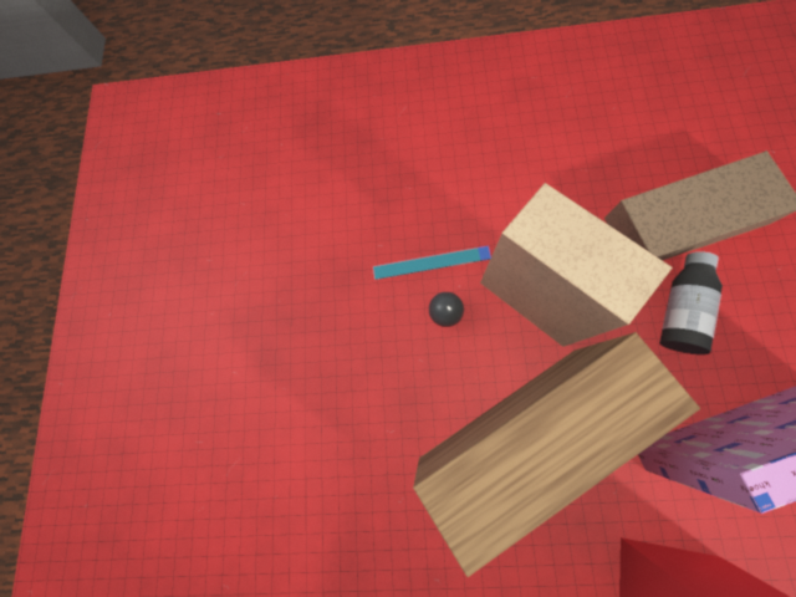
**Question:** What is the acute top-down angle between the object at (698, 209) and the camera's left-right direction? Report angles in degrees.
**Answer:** 18 deg

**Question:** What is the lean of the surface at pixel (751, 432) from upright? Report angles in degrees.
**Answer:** 0 deg

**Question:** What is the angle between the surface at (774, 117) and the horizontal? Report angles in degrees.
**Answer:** 0 deg

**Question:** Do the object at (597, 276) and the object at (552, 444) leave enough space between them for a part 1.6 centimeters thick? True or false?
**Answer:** False

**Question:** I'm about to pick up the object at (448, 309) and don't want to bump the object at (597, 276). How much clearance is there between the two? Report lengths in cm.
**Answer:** 3.6 centimeters

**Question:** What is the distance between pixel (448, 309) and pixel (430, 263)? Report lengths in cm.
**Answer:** 8.1 centimeters

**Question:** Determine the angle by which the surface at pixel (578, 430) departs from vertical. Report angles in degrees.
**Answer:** 90 deg

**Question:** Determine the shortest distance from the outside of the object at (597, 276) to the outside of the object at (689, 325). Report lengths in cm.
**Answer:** 7.1 centimeters

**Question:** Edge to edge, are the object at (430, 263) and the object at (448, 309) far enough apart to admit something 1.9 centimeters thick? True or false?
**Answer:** True

